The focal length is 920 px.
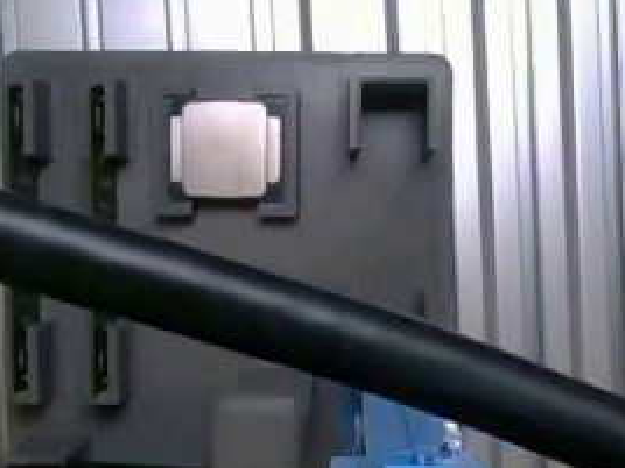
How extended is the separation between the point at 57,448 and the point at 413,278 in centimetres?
17.8

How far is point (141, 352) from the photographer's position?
1.399 ft

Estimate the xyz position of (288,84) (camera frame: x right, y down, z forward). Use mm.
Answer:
(-11, -66, 419)

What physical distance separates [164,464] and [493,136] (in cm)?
21.6

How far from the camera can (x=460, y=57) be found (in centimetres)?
43.1

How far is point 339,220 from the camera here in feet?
1.388

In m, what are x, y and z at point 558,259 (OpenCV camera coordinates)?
(0.116, 0.012, 0.428)

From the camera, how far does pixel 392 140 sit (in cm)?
42.3

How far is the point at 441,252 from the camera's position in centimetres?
42.9

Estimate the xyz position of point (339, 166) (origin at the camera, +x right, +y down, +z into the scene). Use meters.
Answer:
(0.013, -0.030, 0.422)

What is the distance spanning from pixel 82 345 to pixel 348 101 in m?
0.163

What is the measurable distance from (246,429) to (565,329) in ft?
0.663

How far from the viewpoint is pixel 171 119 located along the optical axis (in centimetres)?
41.6

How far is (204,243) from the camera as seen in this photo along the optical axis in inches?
16.80

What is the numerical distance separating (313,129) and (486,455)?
17.4cm

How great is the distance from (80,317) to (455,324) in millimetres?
175

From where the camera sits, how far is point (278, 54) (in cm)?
42.7

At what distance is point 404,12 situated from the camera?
1.416 ft
